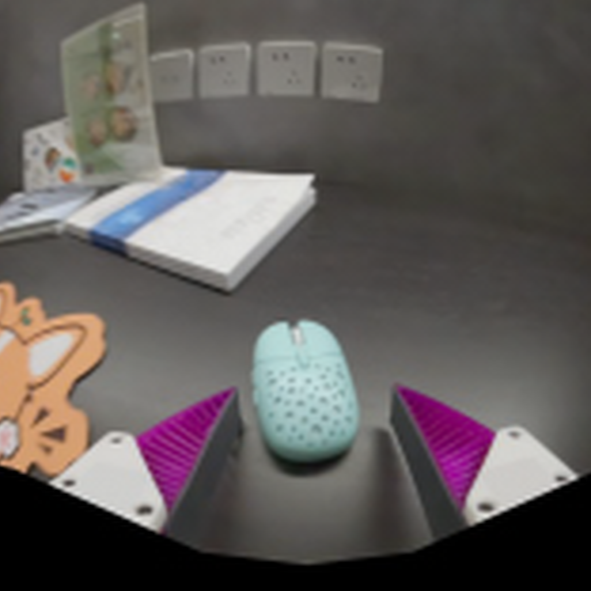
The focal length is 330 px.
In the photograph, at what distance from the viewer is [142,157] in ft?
1.569

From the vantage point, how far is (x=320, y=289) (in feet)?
1.016

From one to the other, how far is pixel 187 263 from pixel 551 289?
1.338 ft

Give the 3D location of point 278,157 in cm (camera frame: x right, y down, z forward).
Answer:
(-3.0, -23.0, 52.0)

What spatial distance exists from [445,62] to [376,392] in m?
0.472

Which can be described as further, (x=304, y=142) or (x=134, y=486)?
(x=304, y=142)

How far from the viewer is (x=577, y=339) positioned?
24.1 cm

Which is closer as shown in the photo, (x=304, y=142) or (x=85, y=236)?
(x=85, y=236)

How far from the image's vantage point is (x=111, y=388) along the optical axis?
213 mm

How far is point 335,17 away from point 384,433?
525 mm

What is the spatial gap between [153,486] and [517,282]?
388 millimetres

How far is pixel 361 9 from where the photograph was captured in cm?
34.2

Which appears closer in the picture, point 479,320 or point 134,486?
point 134,486

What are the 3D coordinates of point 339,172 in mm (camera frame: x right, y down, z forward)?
(72, -203, 520)

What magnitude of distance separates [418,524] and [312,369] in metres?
0.116

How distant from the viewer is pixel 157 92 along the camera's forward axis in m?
0.469

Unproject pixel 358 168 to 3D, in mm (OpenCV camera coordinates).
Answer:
(102, -207, 509)

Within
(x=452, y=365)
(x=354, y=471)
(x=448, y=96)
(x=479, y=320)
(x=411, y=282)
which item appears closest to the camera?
(x=354, y=471)

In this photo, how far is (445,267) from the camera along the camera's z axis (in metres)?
0.341

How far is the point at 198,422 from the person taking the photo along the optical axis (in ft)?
0.435

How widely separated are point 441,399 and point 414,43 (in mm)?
476

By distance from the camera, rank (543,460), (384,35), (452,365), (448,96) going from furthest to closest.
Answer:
(448,96), (384,35), (452,365), (543,460)

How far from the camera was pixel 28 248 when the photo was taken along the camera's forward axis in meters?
0.371
